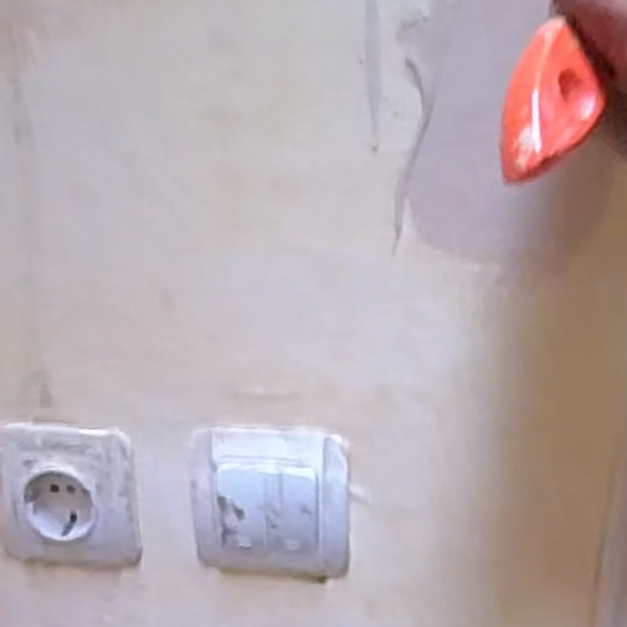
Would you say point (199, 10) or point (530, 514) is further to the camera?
point (530, 514)

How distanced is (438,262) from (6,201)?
20.6 centimetres

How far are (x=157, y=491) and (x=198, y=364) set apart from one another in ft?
0.246

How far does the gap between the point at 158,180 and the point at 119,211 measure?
25 millimetres

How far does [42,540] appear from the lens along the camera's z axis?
48.1cm

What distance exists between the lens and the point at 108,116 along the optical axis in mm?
414

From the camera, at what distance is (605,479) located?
435mm

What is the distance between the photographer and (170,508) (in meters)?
0.472

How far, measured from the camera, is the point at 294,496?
44.9cm

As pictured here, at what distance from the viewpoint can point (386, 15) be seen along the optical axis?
391 mm

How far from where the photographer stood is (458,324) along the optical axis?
42.3 cm

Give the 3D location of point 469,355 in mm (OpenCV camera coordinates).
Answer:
(71, 20, 427)

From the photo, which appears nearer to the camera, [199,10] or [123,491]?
[199,10]

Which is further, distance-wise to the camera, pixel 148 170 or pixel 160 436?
pixel 160 436

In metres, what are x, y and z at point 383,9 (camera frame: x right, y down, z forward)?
(0.028, -0.126, 0.390)

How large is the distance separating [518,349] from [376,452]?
8.3 cm

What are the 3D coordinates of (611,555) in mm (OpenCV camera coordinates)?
(141, 115, 444)

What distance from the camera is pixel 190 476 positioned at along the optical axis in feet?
1.524

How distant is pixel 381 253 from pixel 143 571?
21.7 centimetres

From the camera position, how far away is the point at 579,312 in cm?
41.5

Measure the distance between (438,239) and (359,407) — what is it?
3.49 inches
